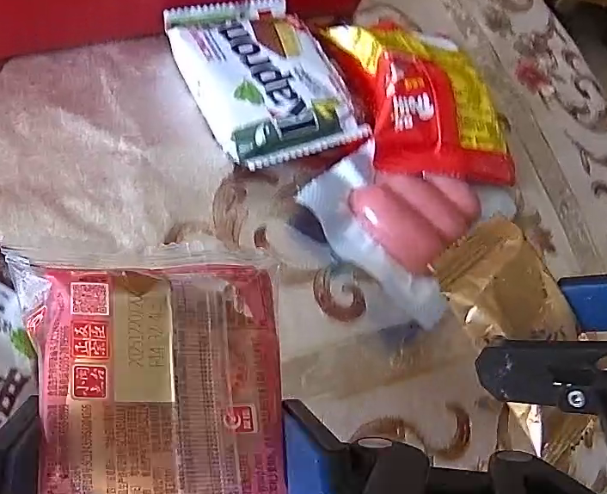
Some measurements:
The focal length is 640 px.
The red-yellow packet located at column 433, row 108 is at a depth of 261 millimetres.
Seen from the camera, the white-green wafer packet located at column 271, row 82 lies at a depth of 254 millimetres.
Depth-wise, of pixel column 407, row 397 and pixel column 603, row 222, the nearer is pixel column 407, row 397.
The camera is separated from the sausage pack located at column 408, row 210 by 247 millimetres.
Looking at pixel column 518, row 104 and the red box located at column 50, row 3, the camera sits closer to the red box located at column 50, row 3.
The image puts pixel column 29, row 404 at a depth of 129 millimetres.
